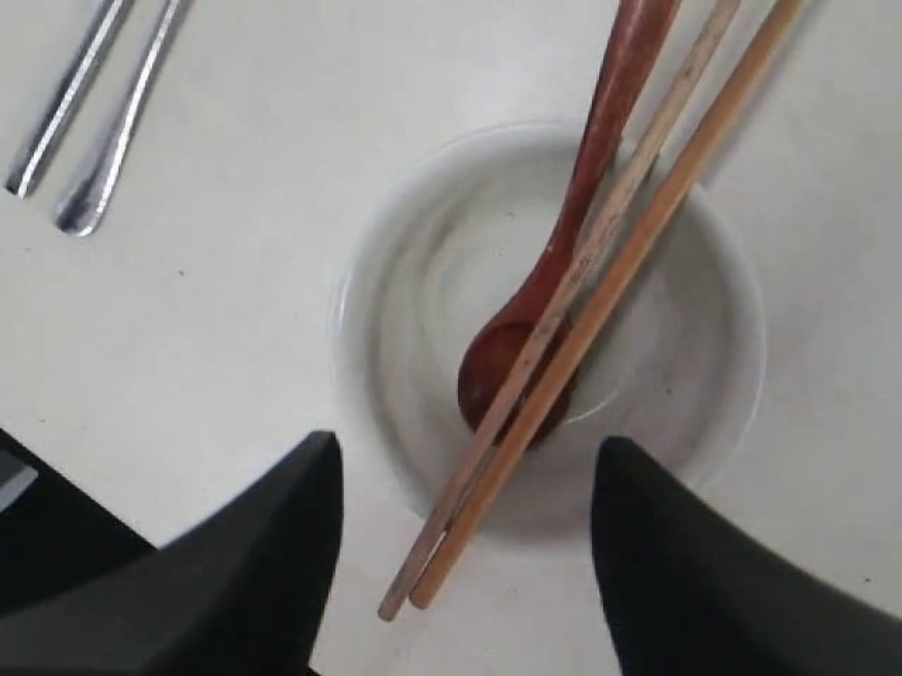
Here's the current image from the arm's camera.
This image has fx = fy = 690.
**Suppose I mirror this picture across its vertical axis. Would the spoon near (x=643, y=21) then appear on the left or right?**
left

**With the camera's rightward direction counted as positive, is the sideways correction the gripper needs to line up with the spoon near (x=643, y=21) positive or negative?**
positive

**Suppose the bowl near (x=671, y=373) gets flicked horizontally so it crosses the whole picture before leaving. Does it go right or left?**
left

